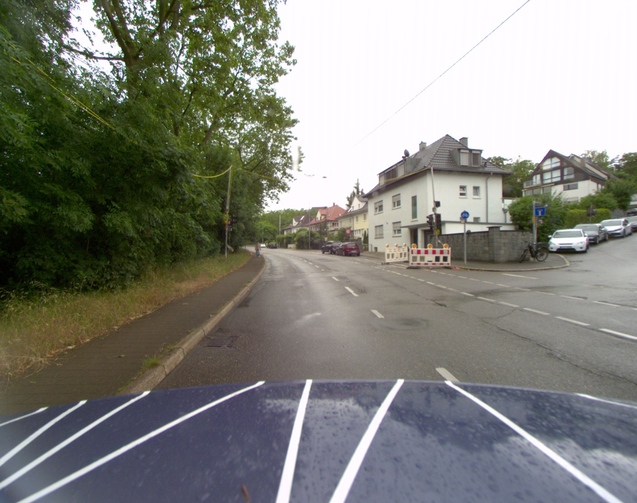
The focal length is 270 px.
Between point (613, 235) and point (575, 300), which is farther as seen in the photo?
point (613, 235)

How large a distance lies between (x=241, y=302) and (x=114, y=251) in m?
3.31

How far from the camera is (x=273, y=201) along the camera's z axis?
30583 mm

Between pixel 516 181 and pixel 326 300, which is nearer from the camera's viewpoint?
pixel 326 300

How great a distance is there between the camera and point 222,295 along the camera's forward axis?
8055 mm

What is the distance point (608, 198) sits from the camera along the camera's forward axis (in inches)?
1304

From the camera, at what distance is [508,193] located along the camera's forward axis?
6946 cm

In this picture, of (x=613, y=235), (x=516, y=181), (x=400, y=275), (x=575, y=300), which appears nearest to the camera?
(x=575, y=300)

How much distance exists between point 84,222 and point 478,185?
28.4 metres

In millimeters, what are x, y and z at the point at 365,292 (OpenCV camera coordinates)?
(1526, 1332, 8942)

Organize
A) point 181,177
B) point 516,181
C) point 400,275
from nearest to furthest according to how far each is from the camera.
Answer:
point 181,177 → point 400,275 → point 516,181

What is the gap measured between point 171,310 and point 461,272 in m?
12.5

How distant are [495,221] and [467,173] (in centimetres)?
533

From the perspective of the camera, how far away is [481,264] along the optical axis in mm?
15390

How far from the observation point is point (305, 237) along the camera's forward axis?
56.1 metres

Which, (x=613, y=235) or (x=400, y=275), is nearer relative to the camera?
(x=400, y=275)

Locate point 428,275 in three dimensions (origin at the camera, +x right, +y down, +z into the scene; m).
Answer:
(5.00, 1.08, 12.52)

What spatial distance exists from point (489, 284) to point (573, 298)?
8.56 feet

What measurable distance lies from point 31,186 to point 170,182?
2240 mm

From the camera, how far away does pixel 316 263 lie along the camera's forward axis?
65.0 feet

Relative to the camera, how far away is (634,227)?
1058 inches

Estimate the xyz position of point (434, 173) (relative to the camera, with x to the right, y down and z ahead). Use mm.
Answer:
(10214, -6908, 24105)

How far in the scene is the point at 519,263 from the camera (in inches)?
567
